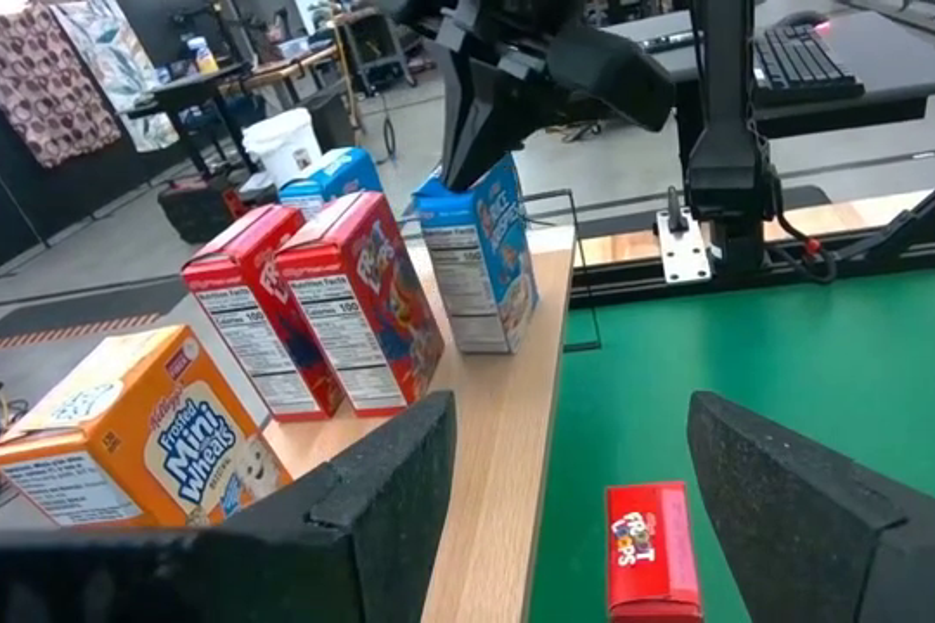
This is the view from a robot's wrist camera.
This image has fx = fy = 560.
Prompt: Cropping away the half of the image without the red box near (250, 305), which half would be kept, left or right?
Response: Left.

Prompt: With pixel columns counted from the left edge, is the centre column minus the red box near (250, 305)'s column positive or negative?
Response: Positive.

